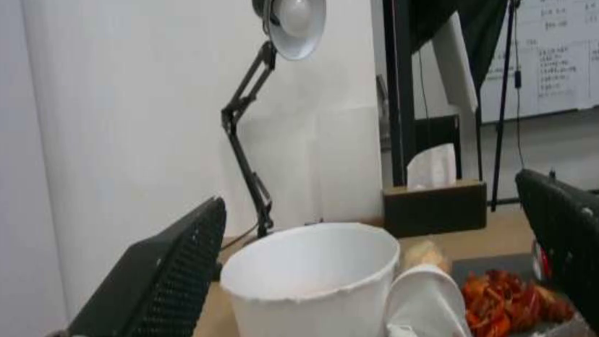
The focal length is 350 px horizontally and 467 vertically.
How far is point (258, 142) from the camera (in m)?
0.894
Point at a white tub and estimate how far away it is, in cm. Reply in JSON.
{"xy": [338, 289], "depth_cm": 35.1}
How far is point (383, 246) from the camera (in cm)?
48.4
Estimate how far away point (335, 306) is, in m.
0.355
